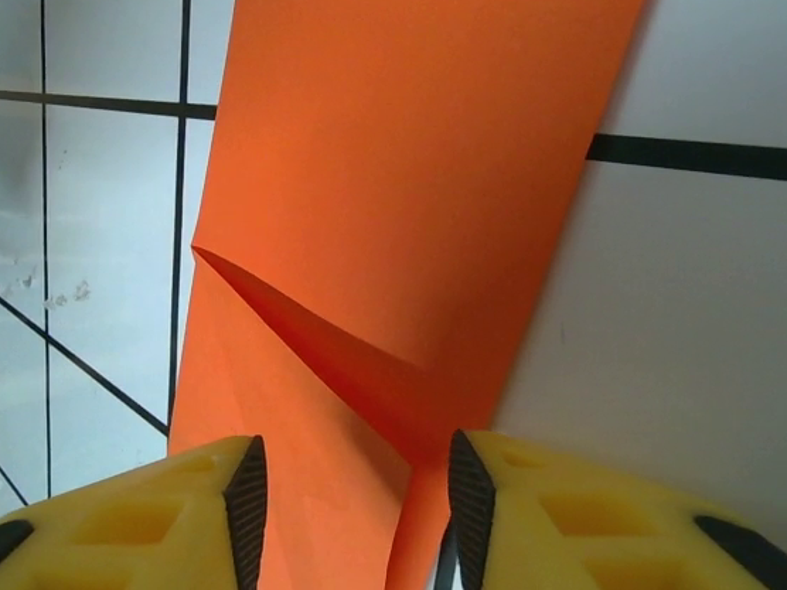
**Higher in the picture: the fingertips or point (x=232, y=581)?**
the fingertips

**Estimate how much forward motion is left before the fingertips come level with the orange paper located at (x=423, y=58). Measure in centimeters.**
4.0

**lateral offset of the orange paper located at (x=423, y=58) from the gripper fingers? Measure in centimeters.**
right 1.2

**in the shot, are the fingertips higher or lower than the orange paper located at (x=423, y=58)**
lower

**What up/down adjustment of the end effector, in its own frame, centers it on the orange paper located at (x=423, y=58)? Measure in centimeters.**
up 5.9

